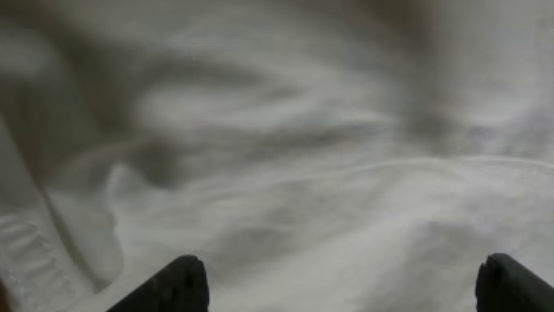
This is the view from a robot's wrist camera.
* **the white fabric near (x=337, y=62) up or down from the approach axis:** up
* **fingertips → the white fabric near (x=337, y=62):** 4.3 cm
